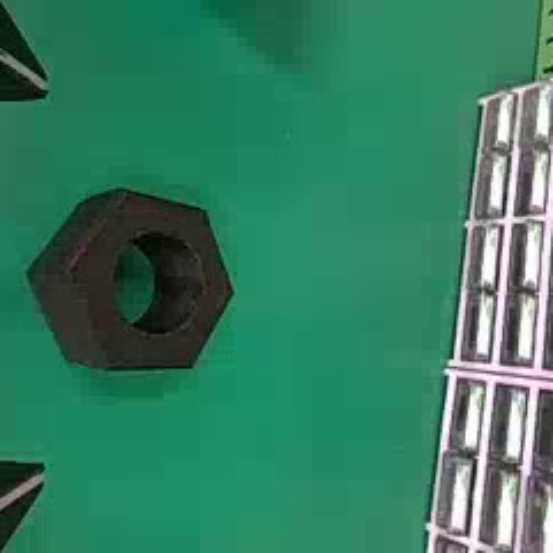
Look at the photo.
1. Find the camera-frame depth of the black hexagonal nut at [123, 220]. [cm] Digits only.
23.3
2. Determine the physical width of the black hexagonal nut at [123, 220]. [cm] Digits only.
9.7
